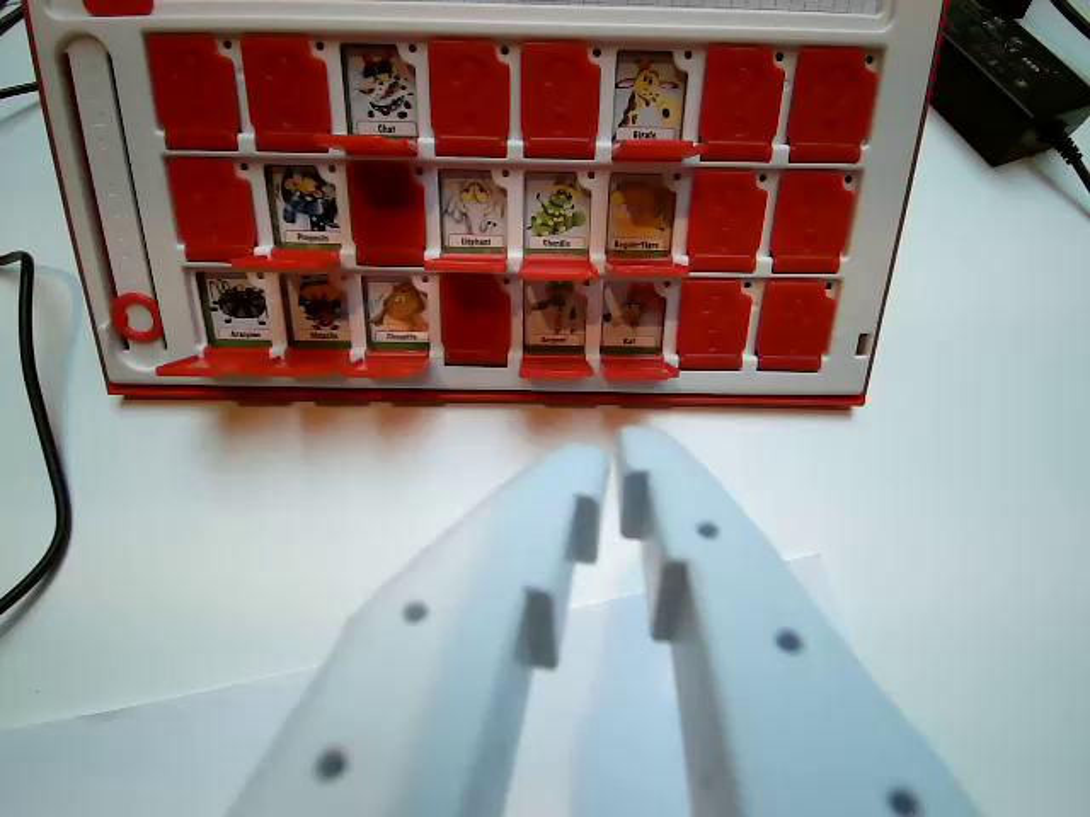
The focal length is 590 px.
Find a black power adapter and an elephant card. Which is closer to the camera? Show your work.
Black power adapter: at (1009, 72), depth ~ 29.7 cm
Elephant card: at (476, 213), depth ~ 22.3 cm
Comparison: 22.3 < 29.7
Closer: elephant card
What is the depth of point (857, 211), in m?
0.22
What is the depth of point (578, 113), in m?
0.21
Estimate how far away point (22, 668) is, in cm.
19.9
